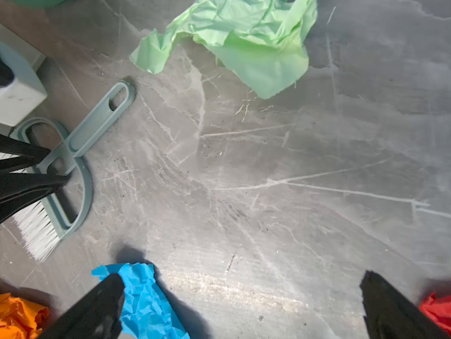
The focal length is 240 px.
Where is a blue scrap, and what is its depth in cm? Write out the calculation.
Pixel: (150, 321)
Opposite edges: (125, 332), (170, 306)
Size in the image = sqrt((170 - 125)^2 + (332 - 306)^2) = 52 px
True size: about 4.1 cm
Distance = focal length * true size / size in the image = 240 * 4.1 / 52 = 18.9 cm
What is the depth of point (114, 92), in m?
0.207
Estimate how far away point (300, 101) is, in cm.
16.9
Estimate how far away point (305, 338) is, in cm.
16.5
